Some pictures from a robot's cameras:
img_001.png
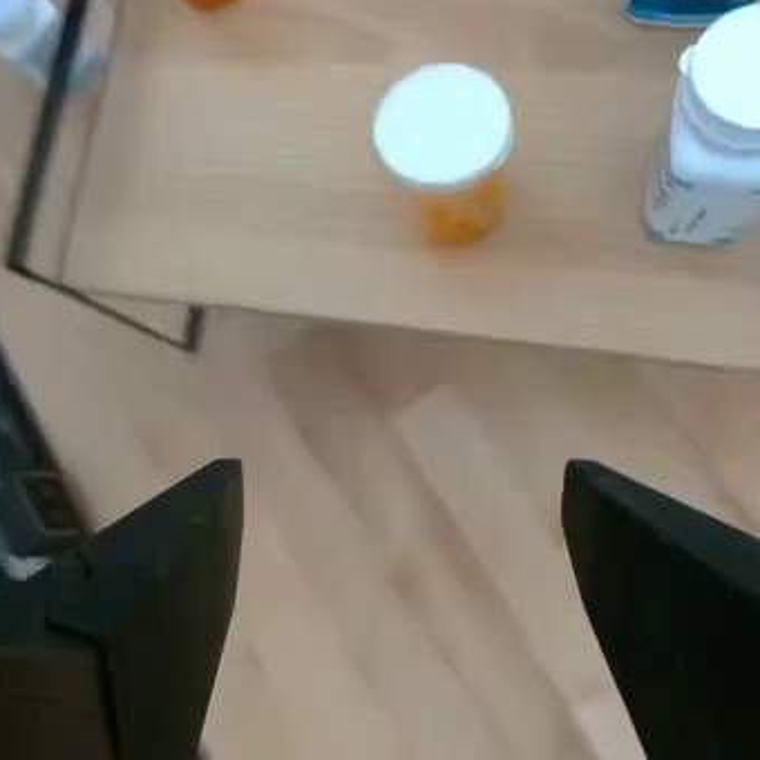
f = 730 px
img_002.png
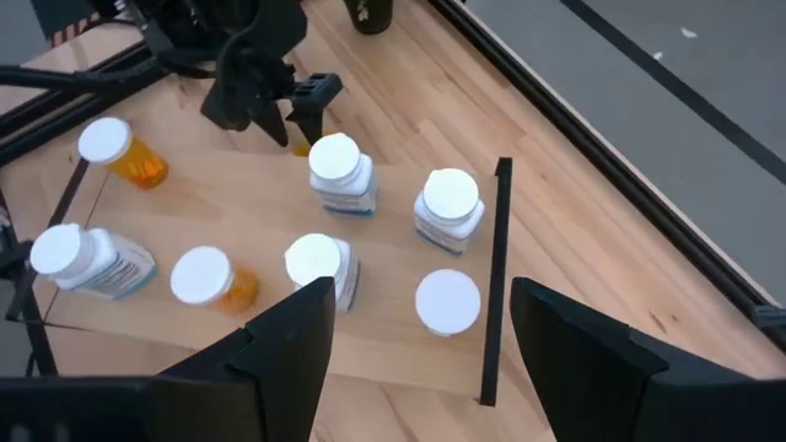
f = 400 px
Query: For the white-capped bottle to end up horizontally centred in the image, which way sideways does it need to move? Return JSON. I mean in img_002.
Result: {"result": "right"}
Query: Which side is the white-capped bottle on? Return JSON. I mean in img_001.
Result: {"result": "left"}
